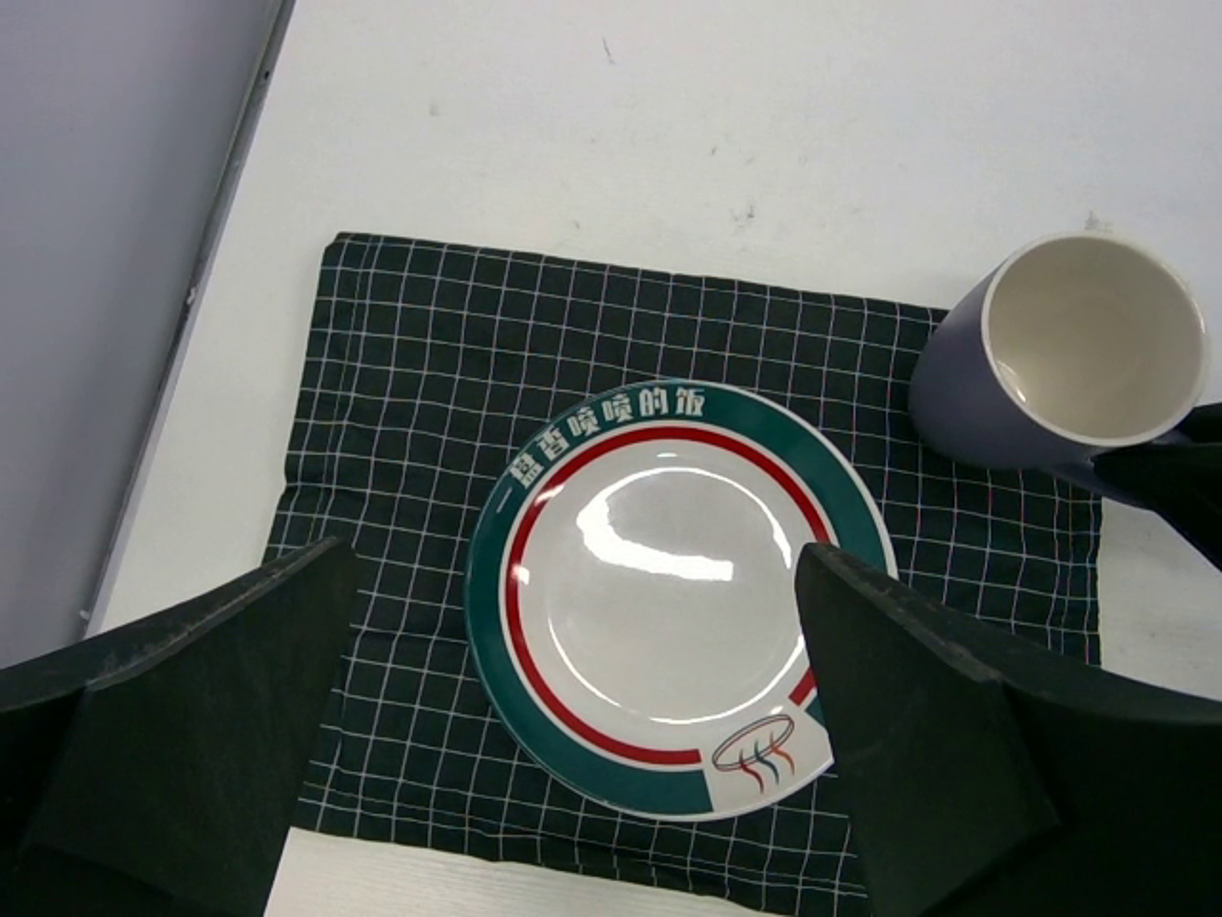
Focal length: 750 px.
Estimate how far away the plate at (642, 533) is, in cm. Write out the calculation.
Physical size ≈ 19.6 cm
Opposite edges: (601, 800), (739, 389)
Size in pixels = sqrt((739 - 601)^2 + (800 - 389)^2) = 434 px
Distance from the camera = focal length * physical size / size in pixels = 750 * 19.6 / 434 = 33.9 cm
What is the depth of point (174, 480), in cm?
37.6
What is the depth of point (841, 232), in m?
0.40
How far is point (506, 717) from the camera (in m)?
0.33
